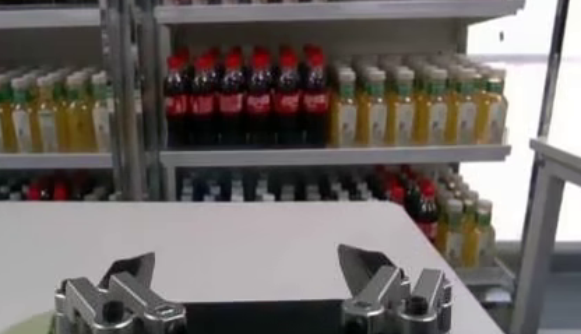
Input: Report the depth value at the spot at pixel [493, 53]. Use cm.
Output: 152.4 cm
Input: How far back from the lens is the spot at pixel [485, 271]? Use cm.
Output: 128.4 cm
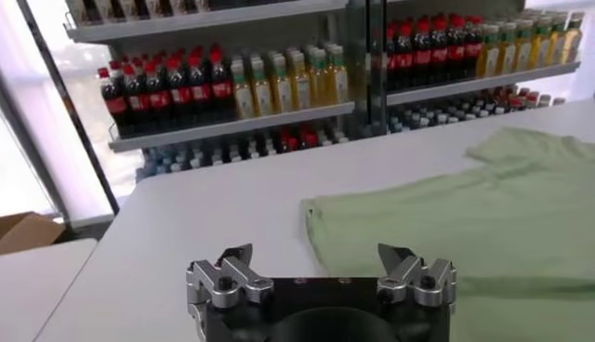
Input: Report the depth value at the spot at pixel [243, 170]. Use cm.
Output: 59.4 cm
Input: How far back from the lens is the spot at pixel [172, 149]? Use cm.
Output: 129.9 cm
